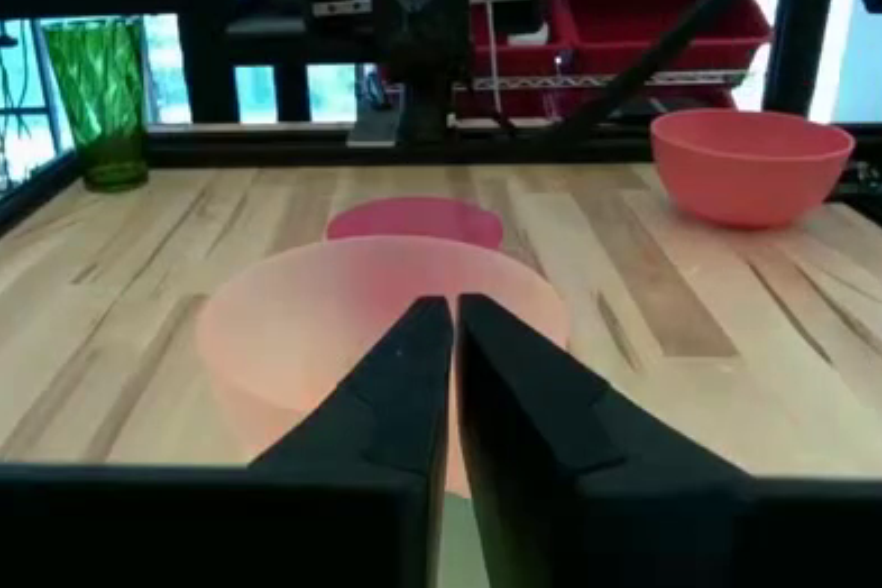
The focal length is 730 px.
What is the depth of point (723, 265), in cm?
49.6
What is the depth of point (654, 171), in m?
0.67
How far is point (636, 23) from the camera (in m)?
1.47
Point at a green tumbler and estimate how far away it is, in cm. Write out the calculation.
Location: (95, 46)
Edge pixels: (63, 106), (142, 103)
Size in the image = √((142 - 63)² + (106 - 103)²) = 79 px
True size ≈ 7.1 cm
Distance = focal length · true size / size in the image = 730 · 7.1 / 79 = 65.6 cm
